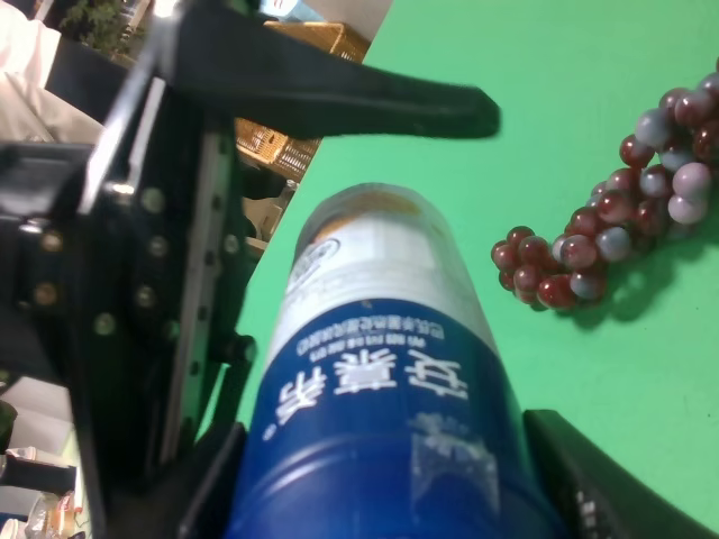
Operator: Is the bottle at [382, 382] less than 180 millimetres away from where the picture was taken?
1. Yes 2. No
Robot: 1
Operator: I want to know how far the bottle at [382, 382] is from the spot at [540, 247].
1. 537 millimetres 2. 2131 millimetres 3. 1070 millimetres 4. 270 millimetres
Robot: 4
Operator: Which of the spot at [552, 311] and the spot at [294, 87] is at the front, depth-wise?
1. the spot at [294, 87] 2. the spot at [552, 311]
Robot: 1
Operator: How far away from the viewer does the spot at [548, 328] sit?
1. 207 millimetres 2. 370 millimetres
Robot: 2
